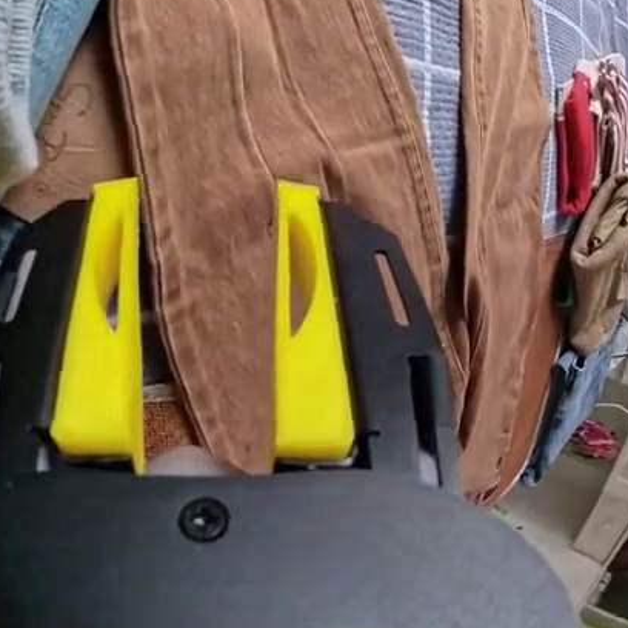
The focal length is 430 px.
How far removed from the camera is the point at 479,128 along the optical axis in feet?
2.30

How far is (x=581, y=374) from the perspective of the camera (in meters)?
1.51

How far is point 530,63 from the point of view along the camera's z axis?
819 millimetres

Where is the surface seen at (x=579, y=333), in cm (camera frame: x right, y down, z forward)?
(96.1, 12.3, 147.8)

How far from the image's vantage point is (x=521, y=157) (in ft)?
2.80

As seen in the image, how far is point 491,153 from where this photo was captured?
76.1 cm

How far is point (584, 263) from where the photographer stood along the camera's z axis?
45.14 inches

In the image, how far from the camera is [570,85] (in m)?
1.00

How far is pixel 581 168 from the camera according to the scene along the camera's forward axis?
41.99 inches

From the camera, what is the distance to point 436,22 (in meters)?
0.57
